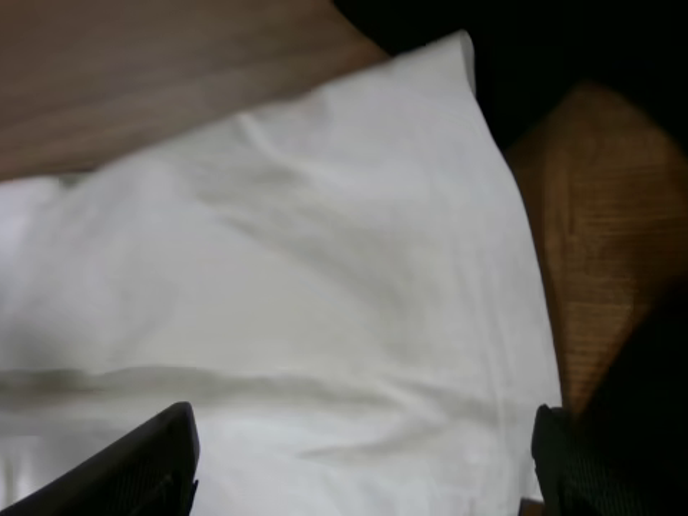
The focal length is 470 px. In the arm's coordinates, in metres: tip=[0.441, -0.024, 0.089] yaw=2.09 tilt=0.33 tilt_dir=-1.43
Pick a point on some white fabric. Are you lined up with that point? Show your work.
White fabric: pixel (280, 274)
Where the gripper would land: (453, 273)
Offset right in the picture ≈ -0.079 m
Offset up in the picture ≈ -0.010 m
Picture right, in the arm's axes = (cos(yaw), sin(yaw)) = (cos(2.09), sin(2.09)) = (-0.496, 0.868)
Picture up, in the arm's axes = (-sin(yaw), cos(yaw)) = (-0.868, -0.496)
Move = offset right * picture right + offset up * picture up = -0.079 * (-0.496, 0.868) + (-0.010) * (-0.868, -0.496) = (0.048, -0.064) m
New position = tip + move = (0.441, -0.024) + (0.048, -0.064) = (0.489, -0.088) m
Distance to move = sqrt(0.048^2 + (-0.064)^2) = 0.080 m
Lined up (within 0.02 m)? 0.080 >= 0.02, so no
